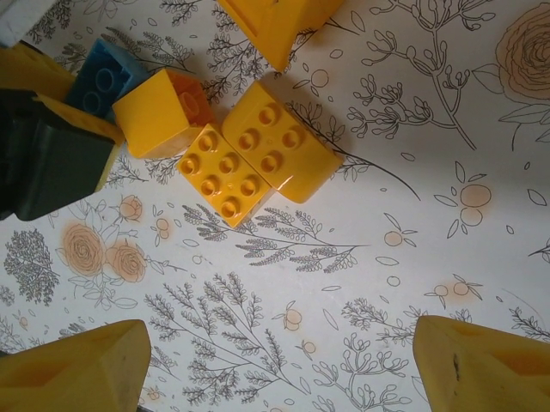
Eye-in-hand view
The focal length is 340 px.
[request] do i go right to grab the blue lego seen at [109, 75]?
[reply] No.
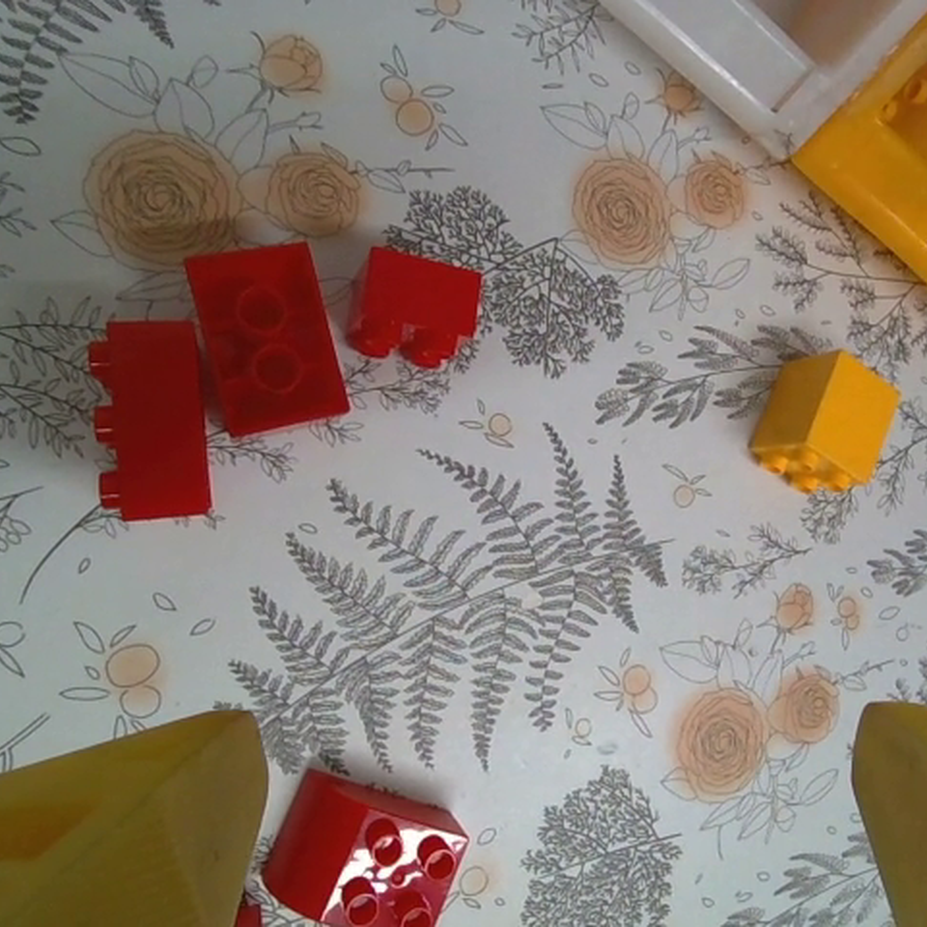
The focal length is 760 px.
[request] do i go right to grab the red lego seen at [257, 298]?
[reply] No.
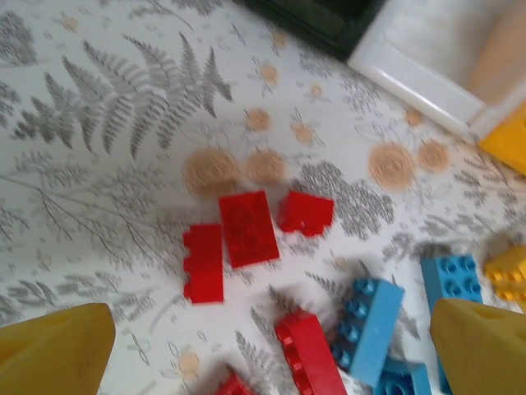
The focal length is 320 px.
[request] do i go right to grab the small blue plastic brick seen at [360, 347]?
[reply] Yes.
